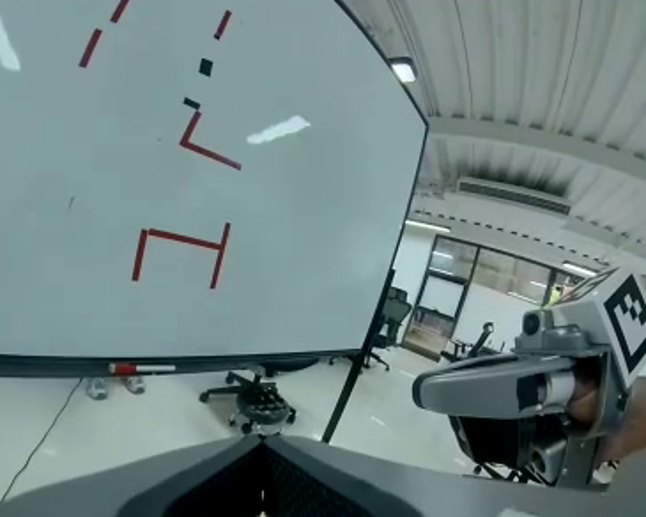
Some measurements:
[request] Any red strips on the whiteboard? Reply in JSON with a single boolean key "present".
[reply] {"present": true}
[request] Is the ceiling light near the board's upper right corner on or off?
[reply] The ceiling light there is on.
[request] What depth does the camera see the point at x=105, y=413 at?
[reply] I'd say 104.7 centimeters.
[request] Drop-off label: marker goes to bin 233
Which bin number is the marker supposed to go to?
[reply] The marker should go to bin 233.
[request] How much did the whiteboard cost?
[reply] I can't tell the whiteboard's price from a photo.
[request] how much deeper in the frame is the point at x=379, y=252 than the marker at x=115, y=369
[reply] The point at x=379, y=252 is 60.8 centimeters farther back.
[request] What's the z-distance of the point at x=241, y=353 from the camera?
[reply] It's 53.7 centimeters away.
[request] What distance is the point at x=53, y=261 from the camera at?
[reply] The camera is 24.9 centimeters from the point at x=53, y=261.
